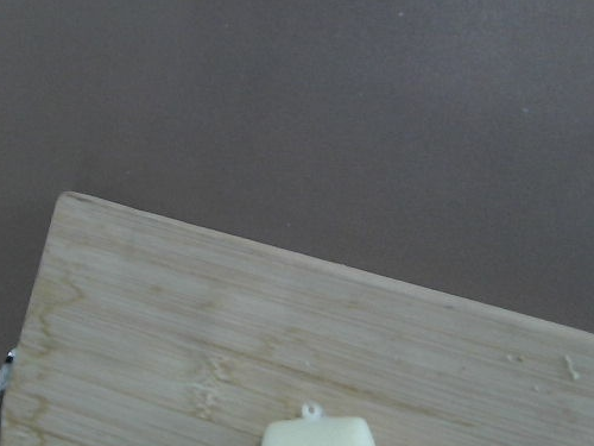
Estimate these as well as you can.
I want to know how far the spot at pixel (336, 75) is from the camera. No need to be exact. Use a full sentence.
The distance from the camera to the spot at pixel (336, 75) is 21 cm.
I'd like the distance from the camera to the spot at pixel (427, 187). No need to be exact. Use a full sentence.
In camera coordinates, the spot at pixel (427, 187) has a depth of 21 cm.
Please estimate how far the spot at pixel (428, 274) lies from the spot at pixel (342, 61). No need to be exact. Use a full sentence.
A string stretched from the spot at pixel (428, 274) to the spot at pixel (342, 61) would measure 9 cm.
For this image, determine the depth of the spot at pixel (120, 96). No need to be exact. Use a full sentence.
The distance from the camera to the spot at pixel (120, 96) is 22 cm.
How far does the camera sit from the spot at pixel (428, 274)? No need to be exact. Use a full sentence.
The z-distance from the camera to the spot at pixel (428, 274) is 20 cm.
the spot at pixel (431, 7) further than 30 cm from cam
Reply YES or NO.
NO
